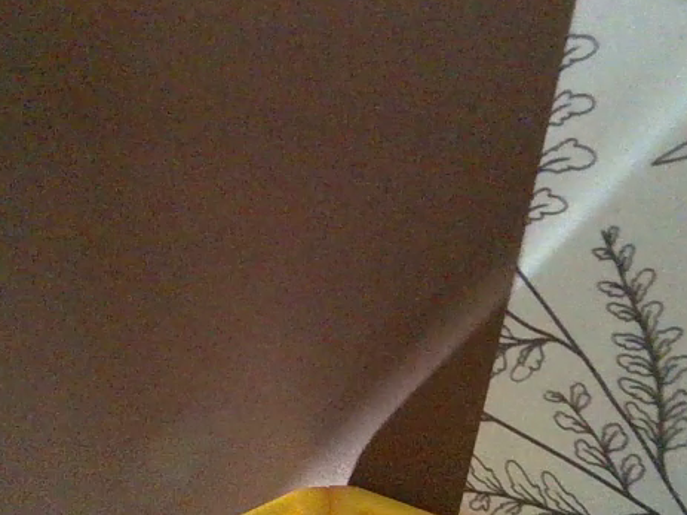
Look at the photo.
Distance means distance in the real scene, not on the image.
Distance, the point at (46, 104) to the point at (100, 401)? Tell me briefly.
Approximately 5 cm.
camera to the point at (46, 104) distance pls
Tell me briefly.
The depth is 10 cm.
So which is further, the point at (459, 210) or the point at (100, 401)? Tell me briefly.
The point at (100, 401) sits farther back.
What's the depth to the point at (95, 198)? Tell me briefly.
It's about 9 cm away.
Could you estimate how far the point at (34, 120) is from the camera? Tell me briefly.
10 cm or so.
